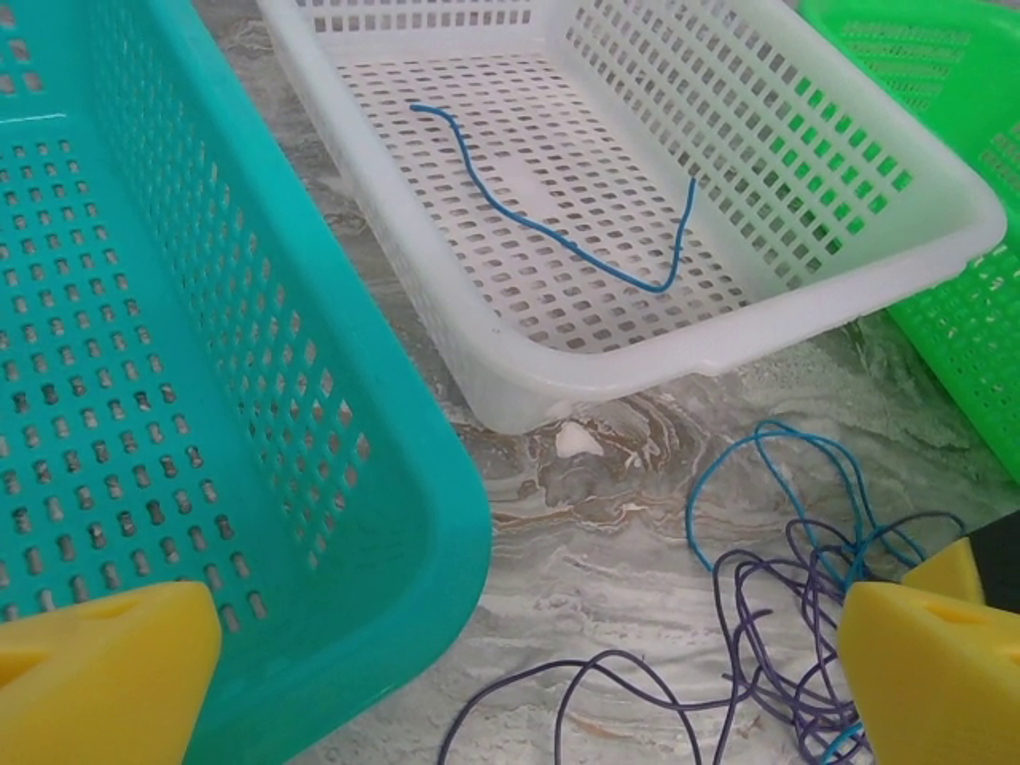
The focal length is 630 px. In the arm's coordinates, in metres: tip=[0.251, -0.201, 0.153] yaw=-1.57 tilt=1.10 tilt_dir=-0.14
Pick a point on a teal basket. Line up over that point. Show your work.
Teal basket: at (220, 421)
Where the gripper would land: (414, 734)
Gap right in the image: about -0.085 m
Gap up in the image: about 0.100 m
Image right, in the arm's axes = (cos(yaw), sin(yaw)) = (cos(-1.57), sin(-1.57)) = (0.001, -1.000)
Image up, in the arm's axes = (-sin(yaw), cos(yaw)) = (1.000, 0.001)
Move = gap right * image right + gap up * image up = -0.085 * (0.001, -1.000) + 0.100 * (1.000, 0.001) = (0.100, 0.085) m
Goal = tip + move = (0.251, -0.201) + (0.100, 0.085) = (0.351, -0.116) m
Distance to move = sqrt(0.100^2 + 0.085^2) = 0.131 m
Lined up before moving (within 0.02 m)? 0.131 >= 0.02, so no
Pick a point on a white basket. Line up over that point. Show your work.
White basket: at (834, 211)
Where the gripper would land: (414, 734)
Gap right in the image: about 0.181 m
Gap up in the image: about 0.233 m
Image right, in the arm's axes = (cos(yaw), sin(yaw)) = (cos(-1.57), sin(-1.57)) = (0.001, -1.000)
Image up, in the arm's axes = (-sin(yaw), cos(yaw)) = (1.000, 0.001)
Move = gap right * image right + gap up * image up = 0.181 * (0.001, -1.000) + 0.233 * (1.000, 0.001) = (0.233, -0.181) m
Goal = tip + move = (0.251, -0.201) + (0.233, -0.181) = (0.484, -0.382) m
Distance to move = sqrt(0.233^2 + (-0.181)^2) = 0.295 m
Lined up before moving (within 0.02 m)? 0.295 >= 0.02, so no
